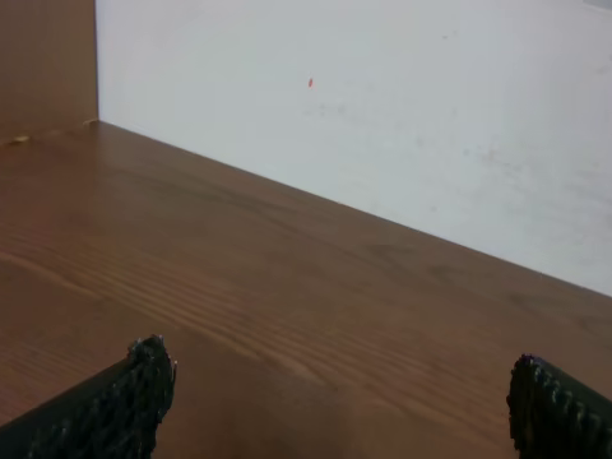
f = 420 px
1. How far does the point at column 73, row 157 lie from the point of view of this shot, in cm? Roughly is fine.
61 centimeters
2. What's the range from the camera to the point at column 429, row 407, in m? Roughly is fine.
0.36 meters
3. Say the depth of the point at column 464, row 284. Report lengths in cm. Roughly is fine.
54 centimeters
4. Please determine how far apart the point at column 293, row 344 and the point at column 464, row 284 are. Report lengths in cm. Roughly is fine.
27 centimeters
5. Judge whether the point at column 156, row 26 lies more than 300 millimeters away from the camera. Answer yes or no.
Yes
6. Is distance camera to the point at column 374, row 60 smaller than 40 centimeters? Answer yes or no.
No
